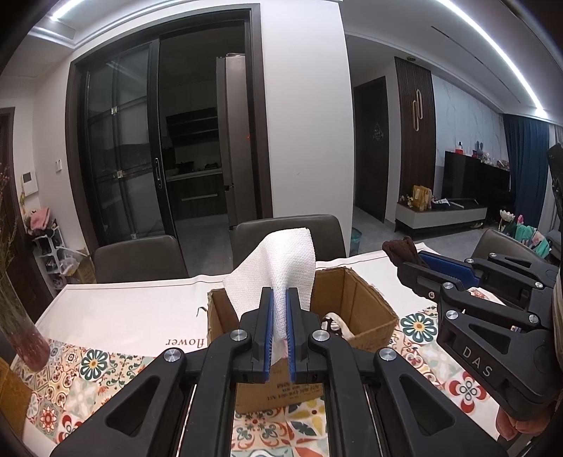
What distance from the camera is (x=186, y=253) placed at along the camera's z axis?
231.3 centimetres

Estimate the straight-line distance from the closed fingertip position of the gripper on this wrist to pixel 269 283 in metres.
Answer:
0.009

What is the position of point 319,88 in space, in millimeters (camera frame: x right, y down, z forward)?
(261, -976, 1136)

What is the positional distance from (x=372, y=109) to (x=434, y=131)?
0.97m

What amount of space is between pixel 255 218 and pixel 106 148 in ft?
4.32

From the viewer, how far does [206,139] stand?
10.260 feet

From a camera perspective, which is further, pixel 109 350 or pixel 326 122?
pixel 326 122

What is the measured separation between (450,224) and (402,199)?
0.82 m

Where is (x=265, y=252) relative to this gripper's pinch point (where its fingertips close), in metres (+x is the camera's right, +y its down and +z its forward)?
(-0.009, -0.025, 0.016)

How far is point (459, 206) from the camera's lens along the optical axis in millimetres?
2233

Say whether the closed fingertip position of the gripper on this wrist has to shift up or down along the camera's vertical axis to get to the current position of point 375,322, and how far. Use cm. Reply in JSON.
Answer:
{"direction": "down", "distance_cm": 8.8}

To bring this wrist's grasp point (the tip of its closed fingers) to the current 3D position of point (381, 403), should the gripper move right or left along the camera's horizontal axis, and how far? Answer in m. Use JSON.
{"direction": "right", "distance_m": 0.035}

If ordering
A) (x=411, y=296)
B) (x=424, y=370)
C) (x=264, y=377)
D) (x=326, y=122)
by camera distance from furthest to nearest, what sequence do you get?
(x=326, y=122) > (x=411, y=296) > (x=424, y=370) > (x=264, y=377)

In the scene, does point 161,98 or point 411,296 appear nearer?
point 411,296

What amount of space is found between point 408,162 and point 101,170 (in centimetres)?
316.0

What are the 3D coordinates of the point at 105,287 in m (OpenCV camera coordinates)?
(-0.594, 0.167, 0.552)

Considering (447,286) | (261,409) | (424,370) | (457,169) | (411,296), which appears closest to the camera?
(447,286)

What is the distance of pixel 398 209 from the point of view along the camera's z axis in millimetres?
2387

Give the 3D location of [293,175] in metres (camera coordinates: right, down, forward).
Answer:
(0.097, -0.412, 1.361)

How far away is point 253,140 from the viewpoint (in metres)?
1.30

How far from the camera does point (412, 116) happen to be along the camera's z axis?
193.2 centimetres

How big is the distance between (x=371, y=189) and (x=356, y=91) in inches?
66.06

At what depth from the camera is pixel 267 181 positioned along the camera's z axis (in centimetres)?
135.3

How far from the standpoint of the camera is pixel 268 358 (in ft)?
0.24

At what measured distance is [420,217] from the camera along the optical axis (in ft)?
6.83

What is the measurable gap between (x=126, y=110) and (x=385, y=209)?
3147 millimetres

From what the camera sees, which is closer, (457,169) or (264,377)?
(264,377)
